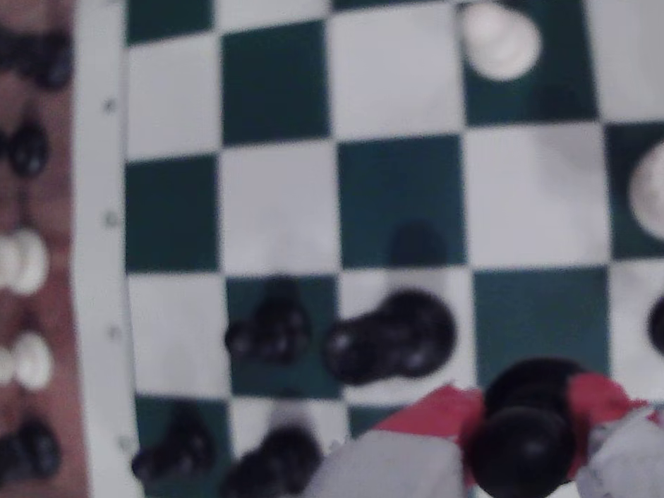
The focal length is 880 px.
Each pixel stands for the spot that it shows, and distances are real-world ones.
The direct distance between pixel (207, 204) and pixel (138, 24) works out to 7 cm.
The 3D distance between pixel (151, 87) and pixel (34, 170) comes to 5 cm.
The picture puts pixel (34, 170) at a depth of 28 cm.
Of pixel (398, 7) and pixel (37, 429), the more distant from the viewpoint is pixel (37, 429).
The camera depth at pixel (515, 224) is 23 cm.
